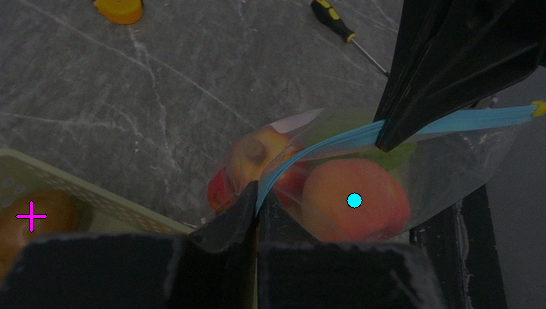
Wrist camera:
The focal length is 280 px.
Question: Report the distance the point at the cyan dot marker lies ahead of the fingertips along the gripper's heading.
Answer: Looks like 0.010 meters.

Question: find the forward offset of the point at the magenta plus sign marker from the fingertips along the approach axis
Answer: It's 0.026 meters.

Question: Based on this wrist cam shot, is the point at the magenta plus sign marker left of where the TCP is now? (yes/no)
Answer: Yes.

